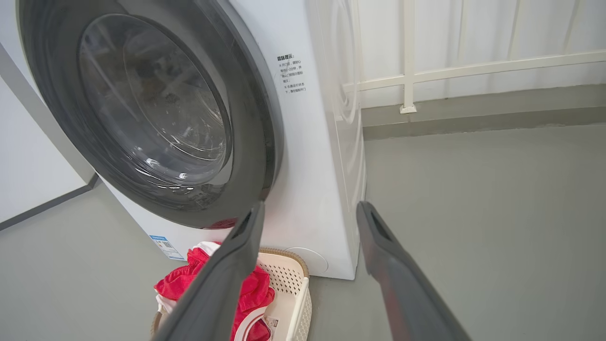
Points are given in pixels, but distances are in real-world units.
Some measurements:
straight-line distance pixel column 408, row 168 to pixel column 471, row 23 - 71.2 cm
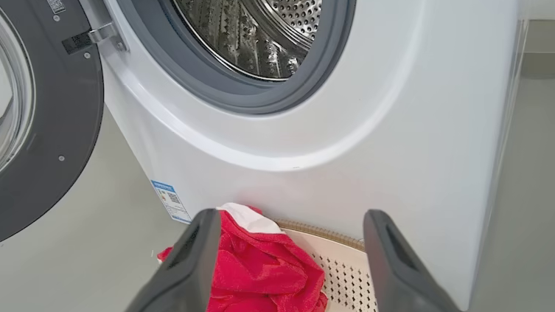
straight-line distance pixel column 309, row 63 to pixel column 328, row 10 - 5.9 cm
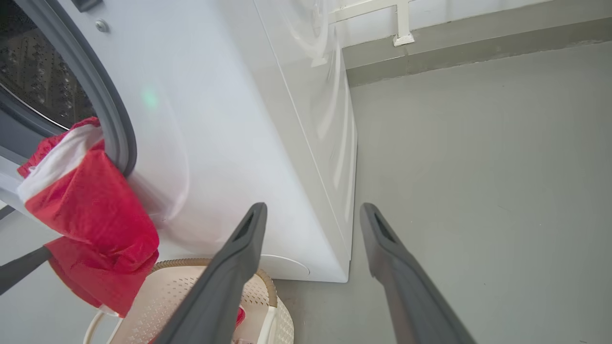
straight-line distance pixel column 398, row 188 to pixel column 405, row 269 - 49.4 cm
